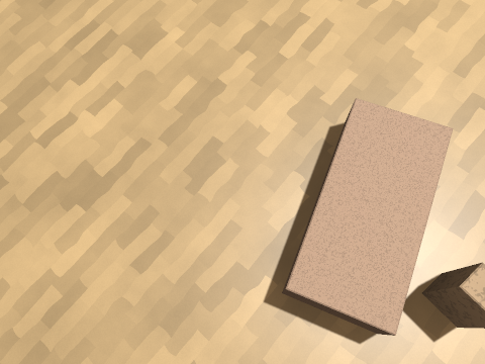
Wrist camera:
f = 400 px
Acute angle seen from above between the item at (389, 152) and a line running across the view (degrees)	68 degrees
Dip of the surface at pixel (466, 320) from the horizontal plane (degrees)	90 degrees
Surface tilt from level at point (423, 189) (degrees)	0 degrees
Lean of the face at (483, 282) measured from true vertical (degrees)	90 degrees
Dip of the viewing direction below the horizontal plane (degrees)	71 degrees
